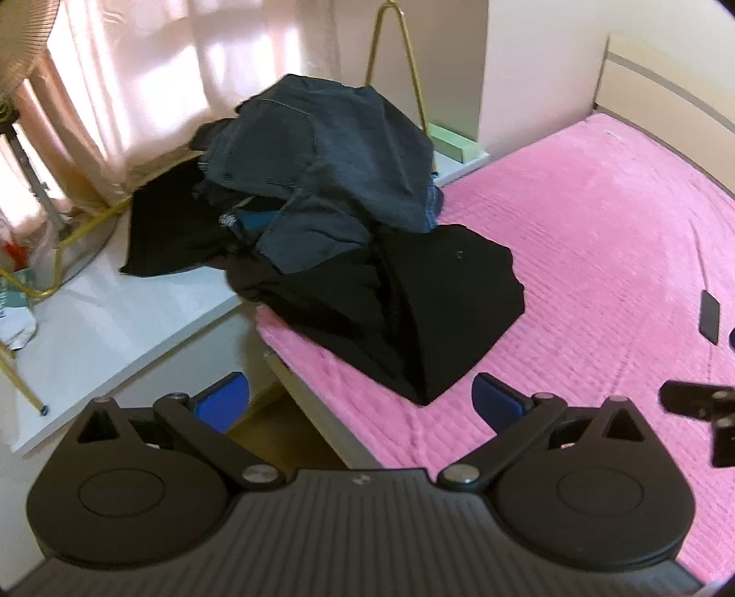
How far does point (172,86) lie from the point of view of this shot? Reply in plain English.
Its depth is about 67.7 cm.
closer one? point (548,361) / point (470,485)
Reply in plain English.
Closer: point (470,485)
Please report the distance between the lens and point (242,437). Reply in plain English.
101.2 cm, roughly.
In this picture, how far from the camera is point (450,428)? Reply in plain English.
45.7 cm or so.
